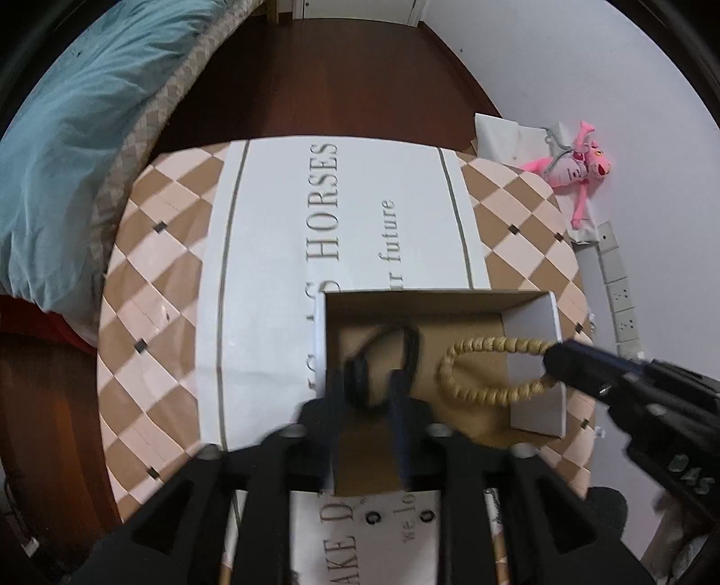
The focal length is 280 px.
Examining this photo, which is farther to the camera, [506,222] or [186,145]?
[186,145]

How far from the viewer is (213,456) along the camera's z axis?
65 millimetres

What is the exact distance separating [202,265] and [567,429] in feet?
1.38

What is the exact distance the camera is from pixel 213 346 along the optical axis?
7.99 inches

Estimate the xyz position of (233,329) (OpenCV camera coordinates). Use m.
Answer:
(-0.105, 0.019, 0.209)

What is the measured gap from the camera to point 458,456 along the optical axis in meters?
0.07

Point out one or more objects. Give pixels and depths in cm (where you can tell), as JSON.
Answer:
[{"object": "tan beaded bracelet", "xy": [476, 371]}, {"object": "open cardboard box", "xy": [431, 295], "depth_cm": 17.6}, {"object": "teal blanket", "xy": [67, 134]}, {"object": "white printed paper bag", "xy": [279, 251], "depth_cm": 23.0}, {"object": "blurred black bracelet", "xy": [360, 383]}]

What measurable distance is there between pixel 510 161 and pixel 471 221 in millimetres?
613

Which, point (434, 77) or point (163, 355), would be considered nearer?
point (163, 355)

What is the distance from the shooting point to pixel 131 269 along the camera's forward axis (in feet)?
0.67

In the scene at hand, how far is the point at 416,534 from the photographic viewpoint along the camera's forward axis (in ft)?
0.61

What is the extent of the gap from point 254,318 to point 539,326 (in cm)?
23.4

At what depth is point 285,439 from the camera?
0.08 m

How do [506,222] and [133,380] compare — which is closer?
[133,380]

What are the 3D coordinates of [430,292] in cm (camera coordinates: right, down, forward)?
(4.4, -0.8, 17.1)

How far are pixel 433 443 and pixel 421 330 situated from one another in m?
0.16

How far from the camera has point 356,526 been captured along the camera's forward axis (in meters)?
0.18

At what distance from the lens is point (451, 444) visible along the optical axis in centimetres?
7.2
